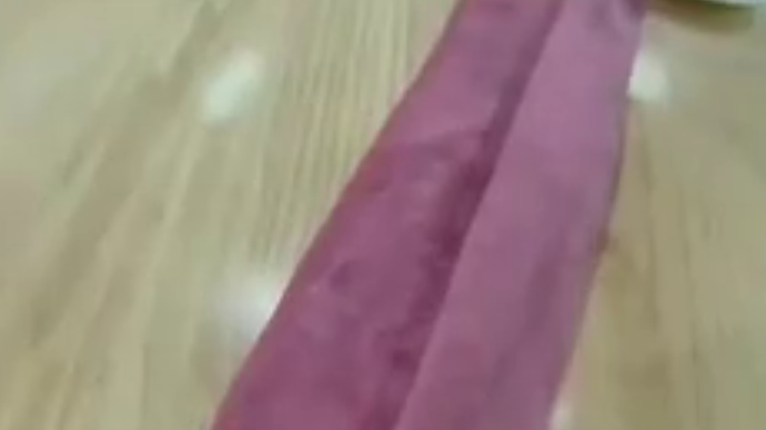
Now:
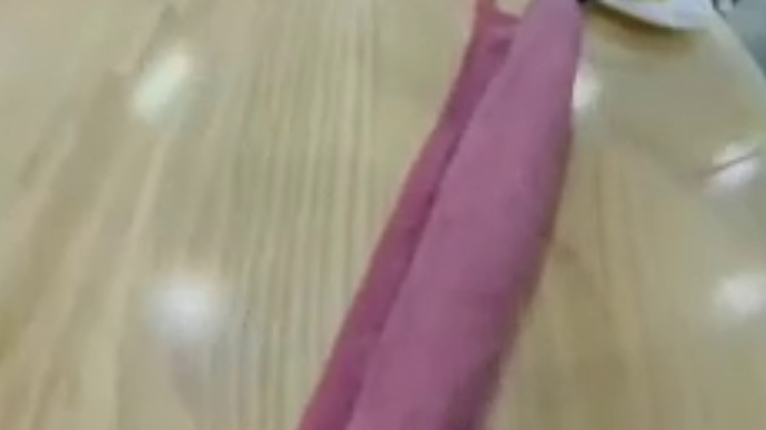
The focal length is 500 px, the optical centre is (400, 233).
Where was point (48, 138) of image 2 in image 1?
[89, 136]
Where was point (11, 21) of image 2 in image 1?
[57, 26]
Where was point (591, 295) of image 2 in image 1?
[637, 288]
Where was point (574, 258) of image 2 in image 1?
[617, 249]
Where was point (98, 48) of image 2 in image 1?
[138, 48]
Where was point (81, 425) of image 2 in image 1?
[109, 412]
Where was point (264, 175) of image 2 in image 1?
[296, 166]
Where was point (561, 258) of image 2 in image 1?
[602, 249]
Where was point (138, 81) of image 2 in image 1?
[181, 78]
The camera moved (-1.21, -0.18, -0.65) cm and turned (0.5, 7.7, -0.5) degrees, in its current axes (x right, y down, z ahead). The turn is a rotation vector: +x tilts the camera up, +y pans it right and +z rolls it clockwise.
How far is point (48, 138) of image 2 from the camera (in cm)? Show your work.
Same point in image 1: (89, 136)
Lens distortion: too large to triangulate
Depth by eye ≈ 17.7 cm
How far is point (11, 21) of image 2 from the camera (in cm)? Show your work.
Same point in image 1: (57, 26)
Lens distortion: too large to triangulate
Depth by eye ≈ 20.6 cm
